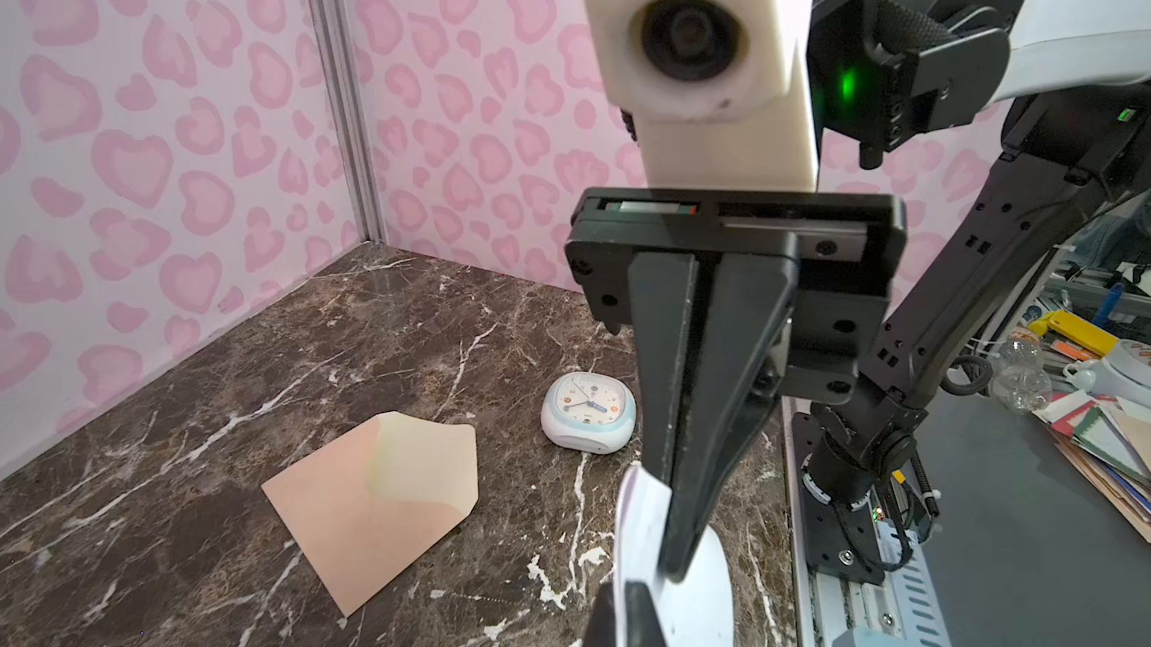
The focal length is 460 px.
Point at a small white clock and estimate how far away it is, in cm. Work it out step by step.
Pixel: (588, 410)
Edges: (581, 451), (598, 373)
Size in pixels = √((598 - 581)² + (451 - 373)²) = 80 px
True size ≈ 9.3 cm
Depth = focal length × true size / size in pixels = 460 × 9.3 / 80 = 53.5 cm
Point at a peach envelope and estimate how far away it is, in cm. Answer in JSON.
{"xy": [362, 496], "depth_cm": 43.4}
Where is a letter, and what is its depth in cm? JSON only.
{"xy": [698, 618], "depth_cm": 12.0}
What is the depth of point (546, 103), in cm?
68.0
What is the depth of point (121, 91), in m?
0.465
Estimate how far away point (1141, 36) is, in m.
0.238
